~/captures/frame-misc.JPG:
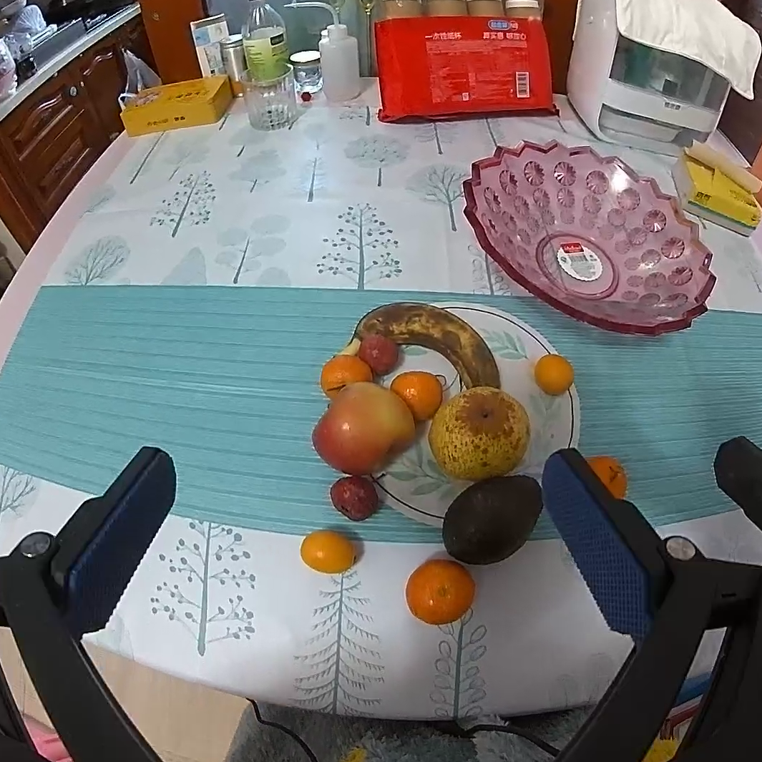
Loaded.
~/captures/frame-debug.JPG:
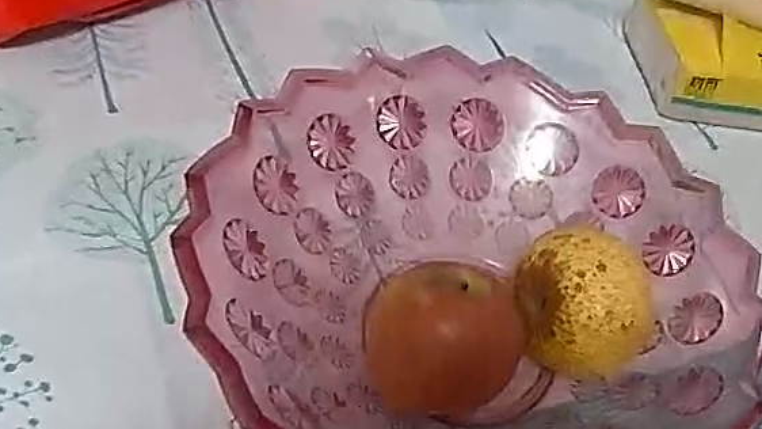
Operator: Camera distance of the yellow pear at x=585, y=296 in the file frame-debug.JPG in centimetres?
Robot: about 34.7 cm
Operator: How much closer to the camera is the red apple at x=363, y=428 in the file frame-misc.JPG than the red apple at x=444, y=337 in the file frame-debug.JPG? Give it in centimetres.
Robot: 6.1 cm
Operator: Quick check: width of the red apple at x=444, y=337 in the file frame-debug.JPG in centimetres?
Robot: about 7.0 cm
